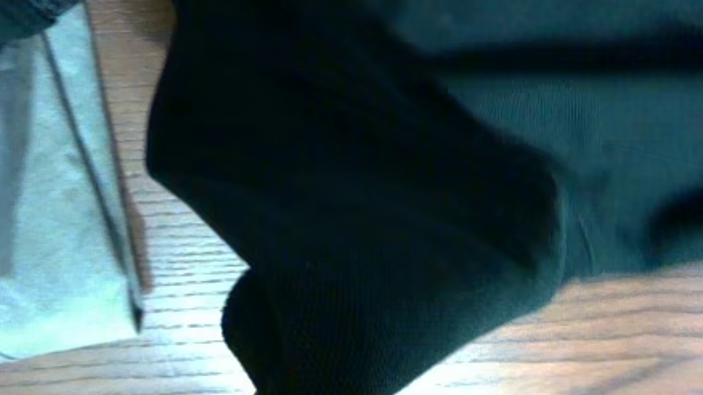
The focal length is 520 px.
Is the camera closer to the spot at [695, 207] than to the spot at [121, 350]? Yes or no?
No.

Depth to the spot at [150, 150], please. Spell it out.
Seven inches.

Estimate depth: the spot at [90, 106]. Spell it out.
Six inches.

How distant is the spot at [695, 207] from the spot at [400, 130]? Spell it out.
Five inches.

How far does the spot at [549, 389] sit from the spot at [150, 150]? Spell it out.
Eight inches.

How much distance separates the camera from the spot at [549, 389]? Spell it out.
Nine inches.

